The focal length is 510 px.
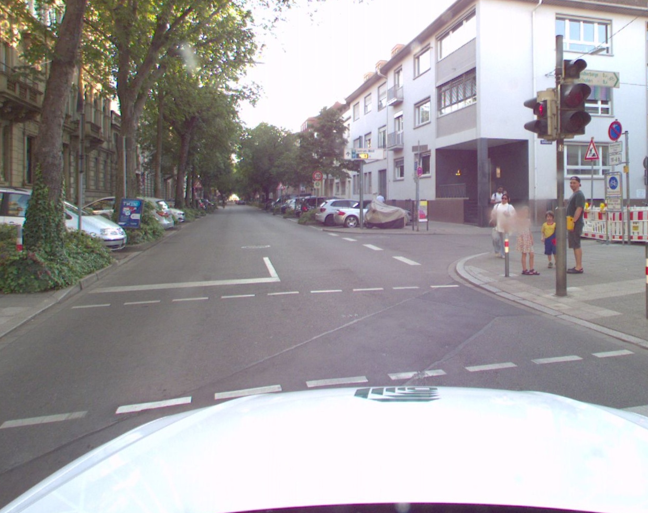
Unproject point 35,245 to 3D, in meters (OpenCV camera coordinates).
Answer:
(-4.98, -0.26, 9.74)

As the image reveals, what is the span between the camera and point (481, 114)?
21.9 meters

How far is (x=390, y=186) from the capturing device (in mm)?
35831

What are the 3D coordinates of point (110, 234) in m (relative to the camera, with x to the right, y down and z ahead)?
(-5.10, -0.60, 13.28)

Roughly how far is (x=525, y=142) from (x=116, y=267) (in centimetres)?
1839

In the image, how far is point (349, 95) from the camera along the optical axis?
44805 millimetres

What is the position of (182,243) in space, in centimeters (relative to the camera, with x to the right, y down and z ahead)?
(-461, -53, 1794)

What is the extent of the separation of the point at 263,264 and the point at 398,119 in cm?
2534

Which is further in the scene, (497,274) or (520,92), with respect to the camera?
(520,92)

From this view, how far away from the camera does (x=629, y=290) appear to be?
7309mm

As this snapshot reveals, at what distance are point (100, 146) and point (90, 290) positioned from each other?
3178 cm

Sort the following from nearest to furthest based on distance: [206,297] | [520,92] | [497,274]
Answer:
[206,297], [497,274], [520,92]

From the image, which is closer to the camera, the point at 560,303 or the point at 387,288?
the point at 560,303

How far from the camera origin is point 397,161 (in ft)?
113

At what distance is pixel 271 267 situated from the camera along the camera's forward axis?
11.0 meters

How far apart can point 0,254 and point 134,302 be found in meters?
2.53

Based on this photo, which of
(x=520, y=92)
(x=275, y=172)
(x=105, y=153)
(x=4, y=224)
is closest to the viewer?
(x=4, y=224)

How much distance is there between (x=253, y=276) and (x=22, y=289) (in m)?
3.55

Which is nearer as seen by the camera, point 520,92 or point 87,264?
point 87,264

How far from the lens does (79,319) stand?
23.2 feet

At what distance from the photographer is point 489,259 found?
1119 centimetres

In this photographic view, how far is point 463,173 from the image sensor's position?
27.6 meters

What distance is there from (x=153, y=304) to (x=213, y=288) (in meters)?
1.17
